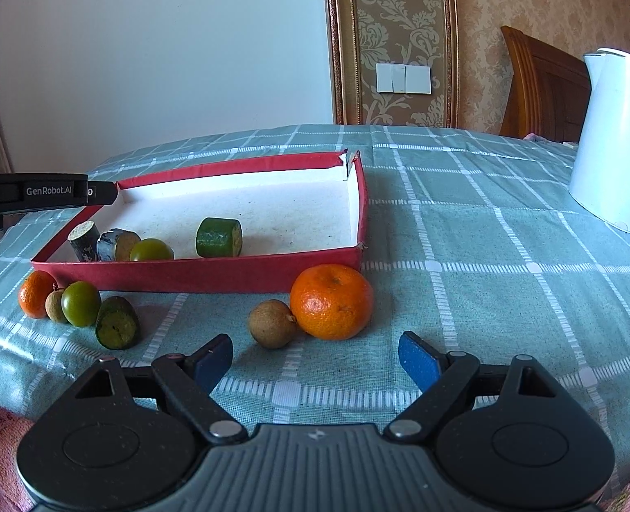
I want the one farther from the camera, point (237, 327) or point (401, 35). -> point (401, 35)
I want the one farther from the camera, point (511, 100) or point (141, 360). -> point (511, 100)
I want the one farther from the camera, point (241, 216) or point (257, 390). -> point (241, 216)
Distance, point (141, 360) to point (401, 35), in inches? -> 35.9
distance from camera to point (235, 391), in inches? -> 5.4
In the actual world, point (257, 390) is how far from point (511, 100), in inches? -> 43.8
